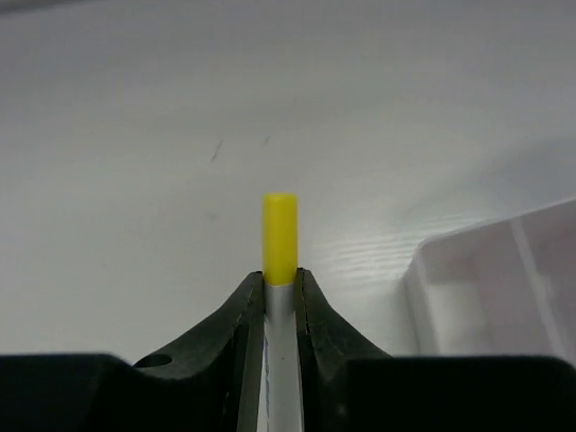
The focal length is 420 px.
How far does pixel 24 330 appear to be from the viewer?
0.325 meters

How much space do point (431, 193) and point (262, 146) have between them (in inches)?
5.52

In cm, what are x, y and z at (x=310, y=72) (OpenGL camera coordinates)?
(2.0, 12.5, -36.7)

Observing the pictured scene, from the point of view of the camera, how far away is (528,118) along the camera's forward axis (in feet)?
1.061

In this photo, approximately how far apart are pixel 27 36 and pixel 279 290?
45.1cm

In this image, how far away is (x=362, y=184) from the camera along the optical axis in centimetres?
32.5

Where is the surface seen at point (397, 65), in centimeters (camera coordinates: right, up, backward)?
(9.3, 12.8, -35.7)

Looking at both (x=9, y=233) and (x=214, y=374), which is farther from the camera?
(x=9, y=233)

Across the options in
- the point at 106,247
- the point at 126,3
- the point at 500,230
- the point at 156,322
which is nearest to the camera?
the point at 500,230

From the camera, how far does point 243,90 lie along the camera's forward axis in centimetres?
37.1

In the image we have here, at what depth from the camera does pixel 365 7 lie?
0.383 meters

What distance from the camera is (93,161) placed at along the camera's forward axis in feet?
1.210

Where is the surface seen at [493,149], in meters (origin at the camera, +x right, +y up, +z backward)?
(0.158, 0.051, -0.319)

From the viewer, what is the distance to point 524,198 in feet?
0.991

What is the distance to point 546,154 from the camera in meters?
0.312

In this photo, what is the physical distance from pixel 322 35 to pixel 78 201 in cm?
25.8

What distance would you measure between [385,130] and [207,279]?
183 mm

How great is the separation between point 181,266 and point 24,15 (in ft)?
1.125

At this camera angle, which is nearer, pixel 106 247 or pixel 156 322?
pixel 156 322

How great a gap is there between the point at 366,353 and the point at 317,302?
0.114ft

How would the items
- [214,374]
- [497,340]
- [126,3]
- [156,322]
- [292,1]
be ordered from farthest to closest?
[126,3]
[292,1]
[156,322]
[497,340]
[214,374]

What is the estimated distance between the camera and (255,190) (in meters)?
0.336

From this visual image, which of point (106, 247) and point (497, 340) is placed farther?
point (106, 247)
